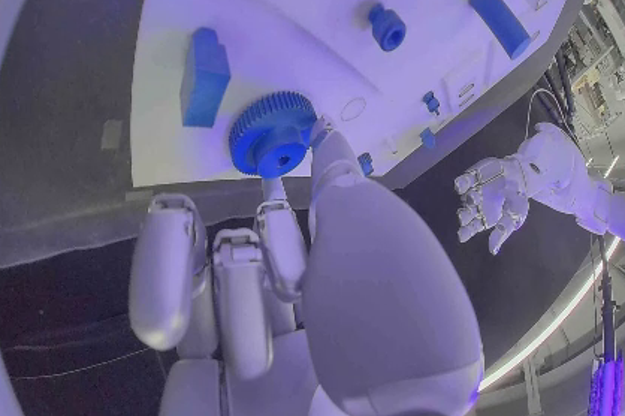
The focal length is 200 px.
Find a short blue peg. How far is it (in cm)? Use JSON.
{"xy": [383, 27], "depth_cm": 6.6}
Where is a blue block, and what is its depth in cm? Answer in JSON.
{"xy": [207, 77], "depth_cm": 5.0}
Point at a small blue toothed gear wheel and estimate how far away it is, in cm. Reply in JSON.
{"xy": [272, 135], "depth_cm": 10.9}
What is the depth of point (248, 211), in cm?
22.8
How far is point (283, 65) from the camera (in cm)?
9.1
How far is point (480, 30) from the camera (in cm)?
12.0
